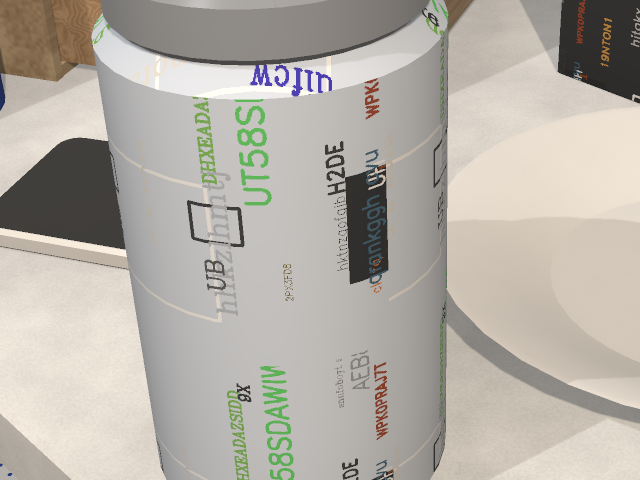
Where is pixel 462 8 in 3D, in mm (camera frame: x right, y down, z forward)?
(67, -109, 591)

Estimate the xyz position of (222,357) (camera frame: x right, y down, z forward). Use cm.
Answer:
(-2.3, 2.7, 29.2)

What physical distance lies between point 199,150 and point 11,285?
0.634ft

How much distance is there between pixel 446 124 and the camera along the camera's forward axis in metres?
0.292

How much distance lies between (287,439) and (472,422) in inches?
3.16

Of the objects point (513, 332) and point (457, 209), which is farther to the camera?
point (457, 209)

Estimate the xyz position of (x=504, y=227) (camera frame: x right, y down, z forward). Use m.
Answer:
(0.063, -0.004, 0.428)

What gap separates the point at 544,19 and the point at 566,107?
91 mm

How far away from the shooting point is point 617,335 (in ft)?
1.272

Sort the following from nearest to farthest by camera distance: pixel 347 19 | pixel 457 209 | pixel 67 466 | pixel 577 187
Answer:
pixel 347 19, pixel 67 466, pixel 457 209, pixel 577 187

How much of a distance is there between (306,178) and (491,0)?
15.12 inches

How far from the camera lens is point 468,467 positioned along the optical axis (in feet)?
1.142

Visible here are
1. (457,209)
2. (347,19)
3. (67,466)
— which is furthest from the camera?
(457,209)

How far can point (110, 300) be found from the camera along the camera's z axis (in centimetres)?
42.4

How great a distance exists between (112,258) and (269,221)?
17.9 centimetres

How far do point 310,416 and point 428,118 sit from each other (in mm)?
77

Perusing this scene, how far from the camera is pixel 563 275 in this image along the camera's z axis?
0.416 meters

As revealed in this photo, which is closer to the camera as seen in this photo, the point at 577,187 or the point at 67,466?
the point at 67,466

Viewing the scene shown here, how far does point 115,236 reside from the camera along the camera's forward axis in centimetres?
44.2

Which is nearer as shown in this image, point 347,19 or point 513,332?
point 347,19

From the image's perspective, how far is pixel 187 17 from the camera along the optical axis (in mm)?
250

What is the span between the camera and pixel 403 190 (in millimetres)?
278

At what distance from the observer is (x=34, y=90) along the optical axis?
56.3 centimetres
